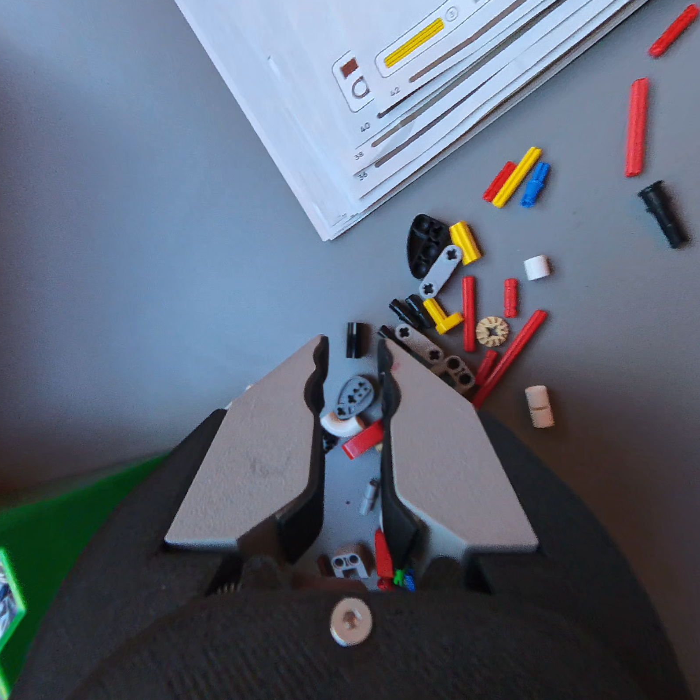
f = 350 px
The camera is separated from the point at (149,71) by 178 mm.
The camera is separated from the point at (273,206) by 169 mm.
The camera is separated from the point at (302,535) by 71 mm.
The camera is separated from the point at (29,635) by 98 mm.
The camera is separated from the point at (481,637) by 45 mm.
The camera is separated from the point at (388,398) by 106 mm.
From the viewpoint of this photo, the point at (215,265) is 179 mm away.
